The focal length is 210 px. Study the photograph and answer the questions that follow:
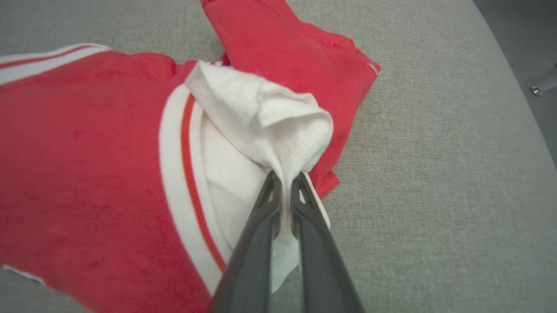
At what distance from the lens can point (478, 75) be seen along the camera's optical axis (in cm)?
19.0

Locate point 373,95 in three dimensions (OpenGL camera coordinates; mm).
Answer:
(78, 49, -172)

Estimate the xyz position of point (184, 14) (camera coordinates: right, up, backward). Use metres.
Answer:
(-0.081, 0.123, -0.181)

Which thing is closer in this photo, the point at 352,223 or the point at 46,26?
the point at 352,223

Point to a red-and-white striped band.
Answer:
(185, 143)

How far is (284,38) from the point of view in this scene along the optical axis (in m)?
0.15

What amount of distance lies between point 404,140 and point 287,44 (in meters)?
0.11

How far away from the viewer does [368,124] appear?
16.3 centimetres

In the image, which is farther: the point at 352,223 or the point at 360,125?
the point at 360,125

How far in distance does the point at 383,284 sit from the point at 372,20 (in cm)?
22.9

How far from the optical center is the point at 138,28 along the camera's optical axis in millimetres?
170

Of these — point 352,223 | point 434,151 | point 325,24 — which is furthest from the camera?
point 325,24

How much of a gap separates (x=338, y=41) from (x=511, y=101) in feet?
0.54

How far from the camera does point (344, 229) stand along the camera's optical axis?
5.42 inches

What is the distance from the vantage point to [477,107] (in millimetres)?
177

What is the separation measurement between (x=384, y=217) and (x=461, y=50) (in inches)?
7.60

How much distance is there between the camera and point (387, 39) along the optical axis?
0.650 ft

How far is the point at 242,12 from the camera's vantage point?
151 mm

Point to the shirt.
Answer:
[87,152]
